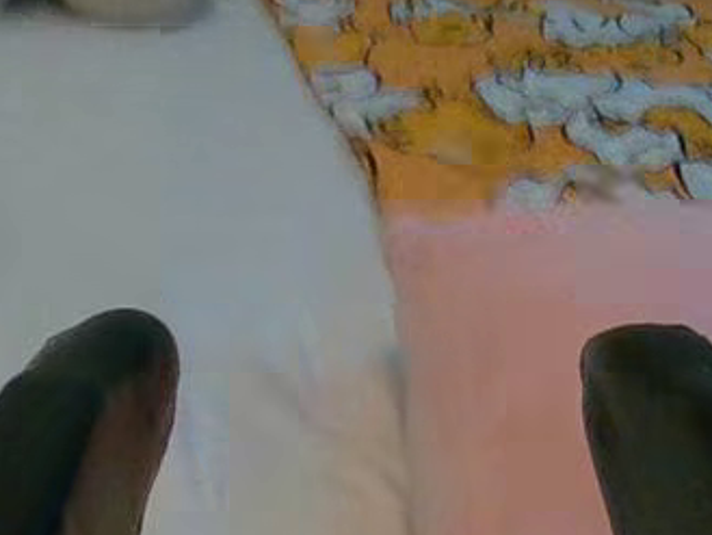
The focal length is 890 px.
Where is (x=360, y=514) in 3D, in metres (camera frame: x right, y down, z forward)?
(0.002, 0.111, 0.393)

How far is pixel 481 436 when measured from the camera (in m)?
0.288

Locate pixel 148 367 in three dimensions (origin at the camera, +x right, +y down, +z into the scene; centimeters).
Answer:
(-2.3, 1.1, 9.5)

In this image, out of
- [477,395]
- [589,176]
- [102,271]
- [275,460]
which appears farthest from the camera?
[589,176]

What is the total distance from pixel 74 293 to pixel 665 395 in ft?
1.585

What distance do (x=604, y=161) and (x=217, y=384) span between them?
0.422 metres

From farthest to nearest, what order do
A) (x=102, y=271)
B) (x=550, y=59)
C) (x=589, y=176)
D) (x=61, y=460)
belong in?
(x=550, y=59) > (x=589, y=176) > (x=102, y=271) > (x=61, y=460)

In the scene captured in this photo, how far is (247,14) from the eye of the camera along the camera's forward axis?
1.062 m

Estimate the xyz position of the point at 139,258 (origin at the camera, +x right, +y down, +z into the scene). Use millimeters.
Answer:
(-142, -5, 568)

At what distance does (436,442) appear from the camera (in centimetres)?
30.6

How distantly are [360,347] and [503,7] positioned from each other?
77.9cm

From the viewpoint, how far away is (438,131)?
30.51 inches

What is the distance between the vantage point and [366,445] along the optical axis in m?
0.432

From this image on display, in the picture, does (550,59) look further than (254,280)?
Yes

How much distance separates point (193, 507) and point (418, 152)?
16.62 inches

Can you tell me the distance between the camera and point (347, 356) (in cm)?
49.2

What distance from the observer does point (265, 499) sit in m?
0.395

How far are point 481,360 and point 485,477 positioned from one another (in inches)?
2.20

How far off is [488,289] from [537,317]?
3.3 centimetres

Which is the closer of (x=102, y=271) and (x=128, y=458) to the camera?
(x=128, y=458)

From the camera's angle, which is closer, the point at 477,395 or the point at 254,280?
the point at 477,395

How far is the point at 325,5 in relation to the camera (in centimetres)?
109.1

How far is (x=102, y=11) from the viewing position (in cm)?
97.9
